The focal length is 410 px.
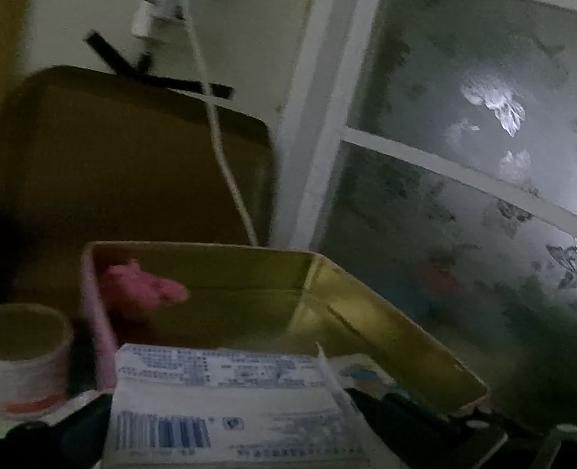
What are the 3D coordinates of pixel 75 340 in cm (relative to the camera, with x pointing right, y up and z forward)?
(-19.3, -9.2, 33.0)

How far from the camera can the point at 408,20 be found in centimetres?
52.6

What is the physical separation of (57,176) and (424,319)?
1.587 ft

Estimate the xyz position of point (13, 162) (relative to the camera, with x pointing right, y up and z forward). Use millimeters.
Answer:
(-285, 88, 362)

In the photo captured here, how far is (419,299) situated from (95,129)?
0.451m

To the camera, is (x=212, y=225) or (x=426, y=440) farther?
(x=212, y=225)

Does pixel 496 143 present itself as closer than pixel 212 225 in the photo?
Yes

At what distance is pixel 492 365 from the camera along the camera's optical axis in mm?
450

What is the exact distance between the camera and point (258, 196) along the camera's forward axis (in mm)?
576

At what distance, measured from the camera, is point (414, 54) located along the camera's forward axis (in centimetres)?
52.5

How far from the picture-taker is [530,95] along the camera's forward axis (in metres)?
0.415

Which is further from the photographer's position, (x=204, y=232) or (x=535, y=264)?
(x=204, y=232)

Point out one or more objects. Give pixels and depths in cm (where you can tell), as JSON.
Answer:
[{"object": "brown box lid", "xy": [135, 170], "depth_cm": 45.0}, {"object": "pink soft toy", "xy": [141, 290], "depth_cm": 36.7}, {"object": "open gold-lined tin box", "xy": [357, 304], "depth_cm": 48.0}, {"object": "white cable", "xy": [218, 152]}, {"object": "white tissue pack", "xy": [228, 409]}]

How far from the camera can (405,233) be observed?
0.545m

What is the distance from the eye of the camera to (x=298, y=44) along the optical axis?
23.44 inches

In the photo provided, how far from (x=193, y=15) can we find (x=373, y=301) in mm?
378

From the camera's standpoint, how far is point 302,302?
54.4 centimetres

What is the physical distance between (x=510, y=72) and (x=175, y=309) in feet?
1.608
